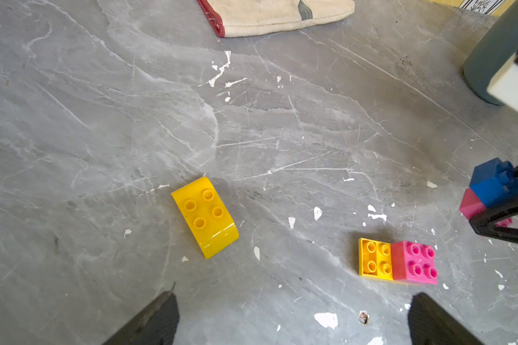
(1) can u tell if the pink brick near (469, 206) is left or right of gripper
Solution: right
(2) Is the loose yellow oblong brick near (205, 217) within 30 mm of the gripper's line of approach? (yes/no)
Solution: no
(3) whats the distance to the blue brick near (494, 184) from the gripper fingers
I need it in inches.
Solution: 7.5 in
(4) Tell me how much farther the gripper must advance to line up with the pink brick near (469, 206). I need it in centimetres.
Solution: 10.8 cm
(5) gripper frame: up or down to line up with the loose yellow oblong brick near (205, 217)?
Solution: down
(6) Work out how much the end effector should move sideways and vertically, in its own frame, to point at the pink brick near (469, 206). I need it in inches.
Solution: right: 6.1 in, down: 1.2 in
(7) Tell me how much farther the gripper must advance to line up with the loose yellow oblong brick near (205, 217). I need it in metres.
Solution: 0.098 m
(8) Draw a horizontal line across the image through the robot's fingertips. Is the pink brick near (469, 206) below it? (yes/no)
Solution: no
